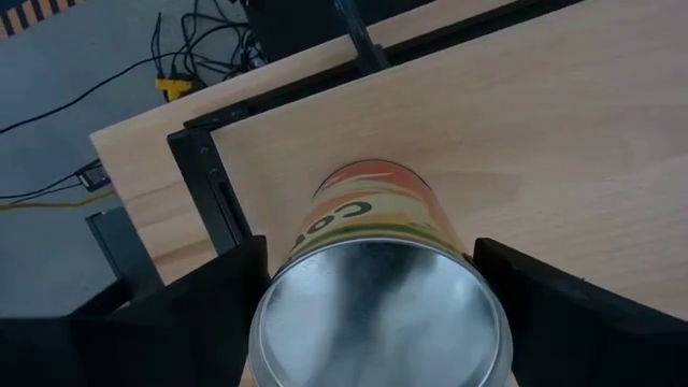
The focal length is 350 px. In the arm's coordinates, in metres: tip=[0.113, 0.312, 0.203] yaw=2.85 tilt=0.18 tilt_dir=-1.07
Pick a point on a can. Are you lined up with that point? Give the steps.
Can: at (381, 312)
Going straight down, the gripper lands at: (378, 257)
Offset right in the picture ≈ 0.002 m
Offset up in the picture ≈ -0.008 m
Picture right, in the arm's axes = (cos(yaw), sin(yaw)) = (cos(2.85), sin(2.85)) = (-0.958, 0.287)
Picture up, in the arm's axes = (-sin(yaw), cos(yaw)) = (-0.287, -0.958)
Move = offset right * picture right + offset up * picture up = 0.002 * (-0.958, 0.287) + (-0.008) * (-0.287, -0.958) = (0.000, 0.008) m
Goal = tip + move = (0.113, 0.312) + (0.000, 0.008) = (0.113, 0.320) m
Length of the move = sqrt(0.000^2 + 0.008^2) = 0.008 m
Lined up (within 0.02 m)? 0.008 < 0.02, so yes
